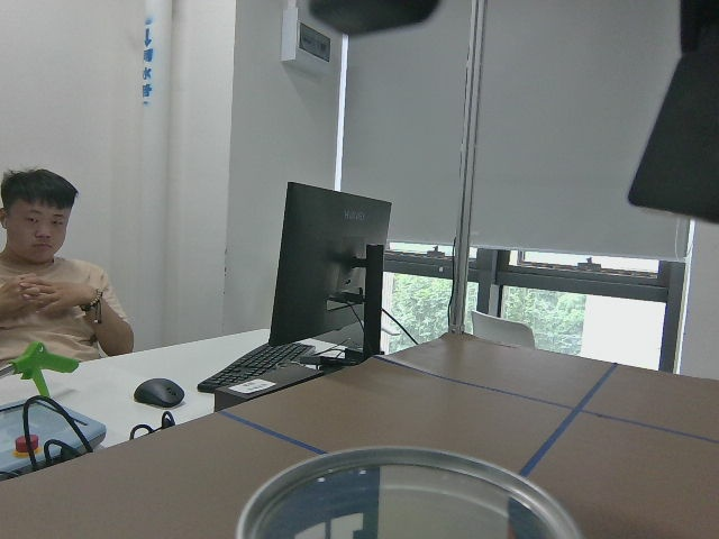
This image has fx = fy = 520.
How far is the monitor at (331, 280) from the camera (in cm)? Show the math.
Actual size ≈ 31.2 cm
Endpoints: (326, 332), (342, 193)
Size in the image = √((342 − 326)² + (332 − 193)²) = 140 px
Distance from the camera = focal length × actual size / size in the image = 520 × 31.2 / 140 = 115.9 cm
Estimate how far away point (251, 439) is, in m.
0.648
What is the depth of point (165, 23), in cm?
237.1
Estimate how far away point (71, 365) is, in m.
1.062
